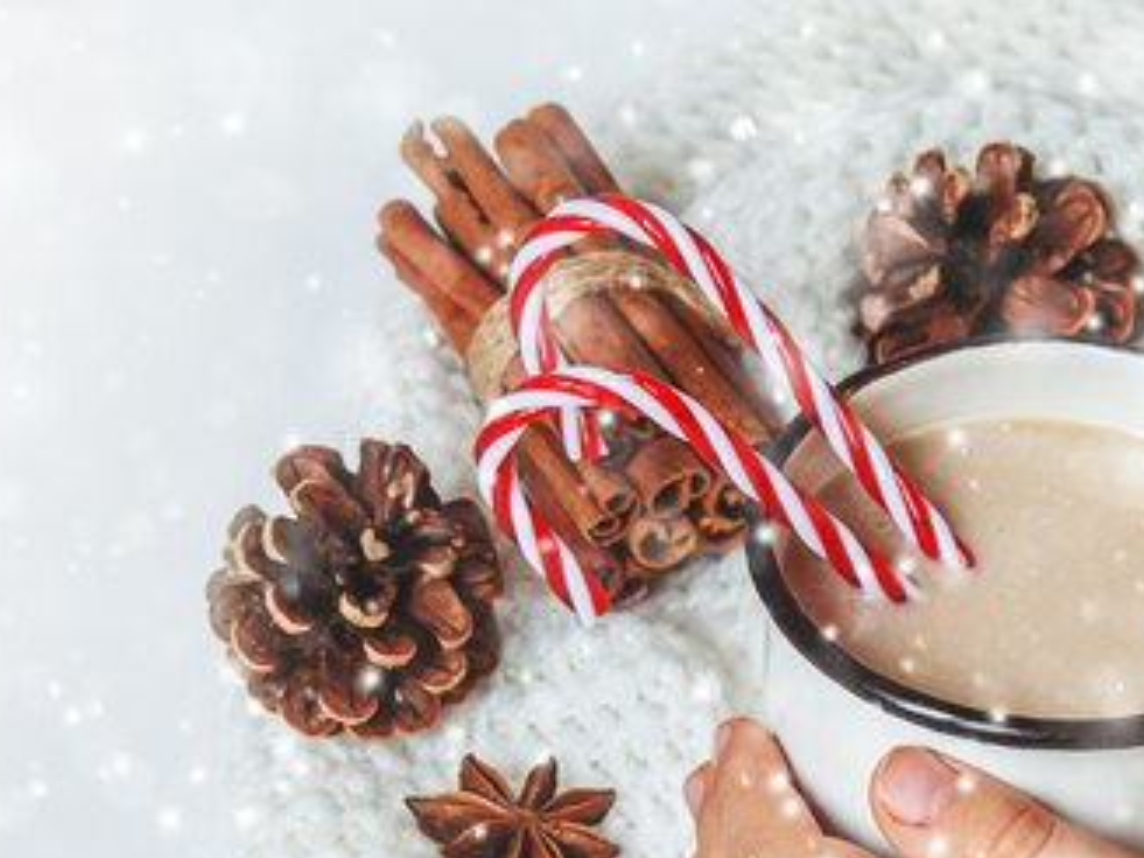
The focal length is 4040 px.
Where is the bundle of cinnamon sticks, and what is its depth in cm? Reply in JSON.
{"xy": [592, 327], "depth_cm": 67.8}
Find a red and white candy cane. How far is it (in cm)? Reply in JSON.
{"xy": [743, 323], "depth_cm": 60.0}
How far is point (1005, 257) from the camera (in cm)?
69.5
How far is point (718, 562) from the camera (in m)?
0.680
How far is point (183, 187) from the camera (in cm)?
78.1
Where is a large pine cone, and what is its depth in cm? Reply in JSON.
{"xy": [995, 257], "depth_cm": 69.5}
